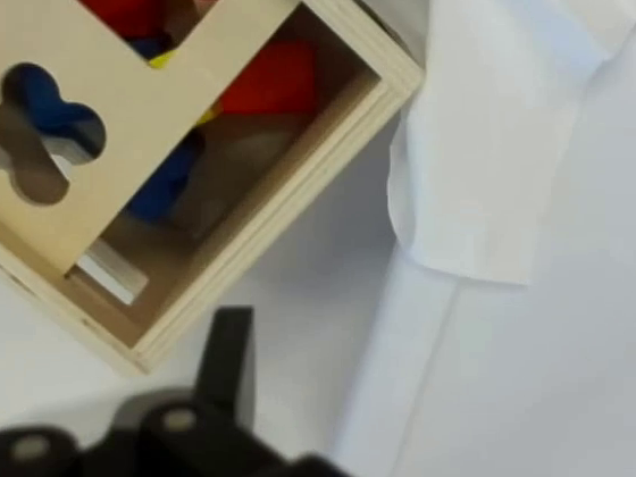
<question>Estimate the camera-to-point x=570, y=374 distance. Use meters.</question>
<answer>around 0.303 m</answer>
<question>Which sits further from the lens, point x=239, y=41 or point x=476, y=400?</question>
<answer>point x=476, y=400</answer>
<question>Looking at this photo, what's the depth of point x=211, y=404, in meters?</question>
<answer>around 0.123 m</answer>
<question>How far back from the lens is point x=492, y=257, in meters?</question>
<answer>around 0.290 m</answer>
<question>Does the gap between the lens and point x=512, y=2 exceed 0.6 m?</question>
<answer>no</answer>
